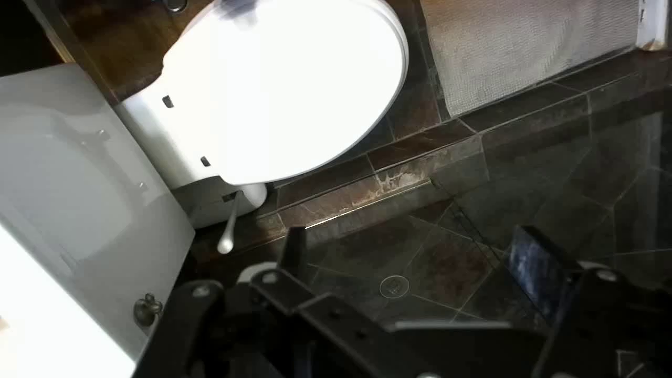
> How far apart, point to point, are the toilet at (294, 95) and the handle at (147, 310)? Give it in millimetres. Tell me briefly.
approx 446mm
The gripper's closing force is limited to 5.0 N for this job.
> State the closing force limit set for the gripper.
The gripper's closing force is limited to 5.0 N.
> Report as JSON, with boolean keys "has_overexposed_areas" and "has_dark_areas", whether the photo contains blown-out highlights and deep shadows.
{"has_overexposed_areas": true, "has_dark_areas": true}
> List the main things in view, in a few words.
toilet, white panel with knob, dark tiles, black gripper
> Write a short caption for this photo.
Gripper's view of a tiled bathroom
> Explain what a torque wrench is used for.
A torque wrench is used to tighten a bolt or nut to a specific torque.
